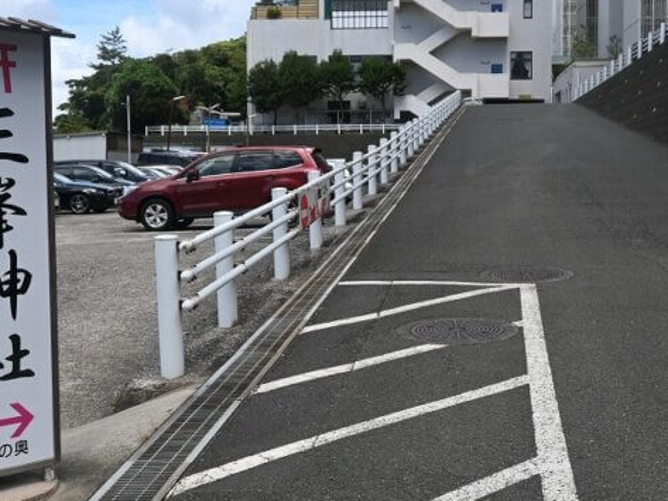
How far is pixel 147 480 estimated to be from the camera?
16.5 feet

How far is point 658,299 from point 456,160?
1577 centimetres

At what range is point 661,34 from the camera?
34.6 m

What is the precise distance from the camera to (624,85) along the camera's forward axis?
1495 inches

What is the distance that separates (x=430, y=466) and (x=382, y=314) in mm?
3756

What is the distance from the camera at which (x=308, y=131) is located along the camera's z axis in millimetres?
63797

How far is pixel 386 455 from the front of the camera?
202 inches

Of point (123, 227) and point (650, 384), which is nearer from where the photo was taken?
point (650, 384)

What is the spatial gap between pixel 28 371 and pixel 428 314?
4.19 meters

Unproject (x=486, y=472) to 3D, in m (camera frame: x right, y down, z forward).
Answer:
(0.77, 1.11, 4.81)

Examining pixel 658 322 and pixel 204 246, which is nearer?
pixel 658 322

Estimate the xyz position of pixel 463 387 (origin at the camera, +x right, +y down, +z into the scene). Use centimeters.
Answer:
(86, 90, 630)

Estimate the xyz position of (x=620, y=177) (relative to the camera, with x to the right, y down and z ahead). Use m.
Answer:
(5.85, -1.50, 19.29)

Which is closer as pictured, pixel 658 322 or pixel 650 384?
pixel 650 384

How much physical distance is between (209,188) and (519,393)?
46.4ft

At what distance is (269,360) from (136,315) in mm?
3606

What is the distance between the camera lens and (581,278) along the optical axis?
9.89m

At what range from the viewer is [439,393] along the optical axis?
6.19 m

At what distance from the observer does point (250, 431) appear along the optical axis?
5683 millimetres

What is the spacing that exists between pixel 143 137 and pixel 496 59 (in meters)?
26.4

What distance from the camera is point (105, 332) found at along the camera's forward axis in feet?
32.2

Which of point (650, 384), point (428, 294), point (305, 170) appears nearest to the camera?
point (650, 384)

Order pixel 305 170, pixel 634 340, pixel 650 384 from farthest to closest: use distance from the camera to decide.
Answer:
pixel 305 170
pixel 634 340
pixel 650 384
